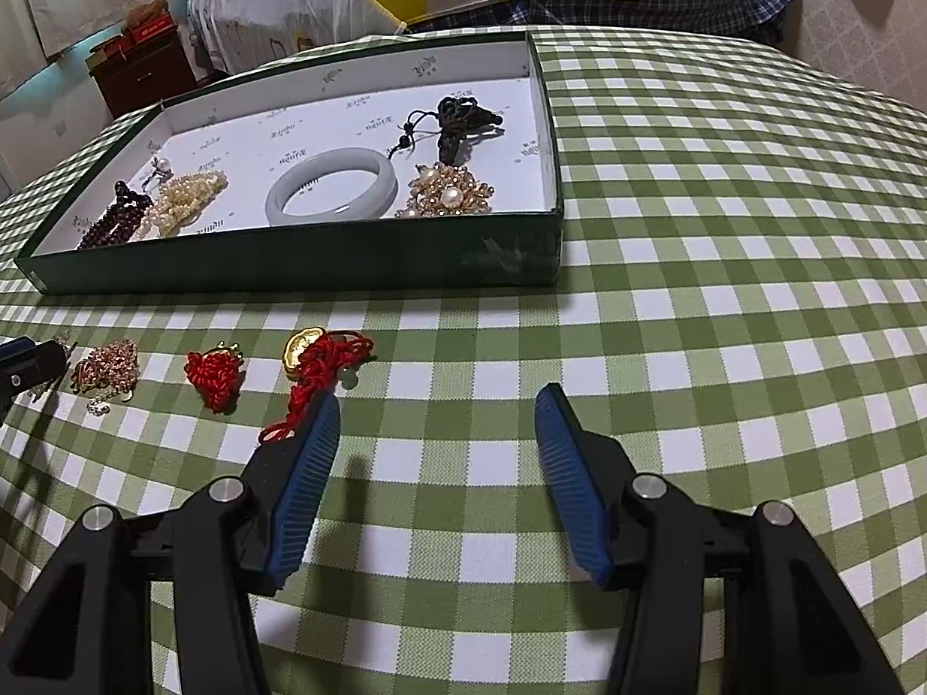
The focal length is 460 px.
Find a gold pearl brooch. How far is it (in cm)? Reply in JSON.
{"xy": [442, 189], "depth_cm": 19.4}
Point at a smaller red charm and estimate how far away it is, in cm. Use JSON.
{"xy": [213, 373], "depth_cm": 15.4}
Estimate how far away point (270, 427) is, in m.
0.145
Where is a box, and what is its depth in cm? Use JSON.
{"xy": [251, 125], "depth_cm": 33.3}
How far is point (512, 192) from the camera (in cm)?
21.0
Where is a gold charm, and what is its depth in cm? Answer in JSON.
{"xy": [309, 335], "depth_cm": 16.6}
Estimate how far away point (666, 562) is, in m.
0.055
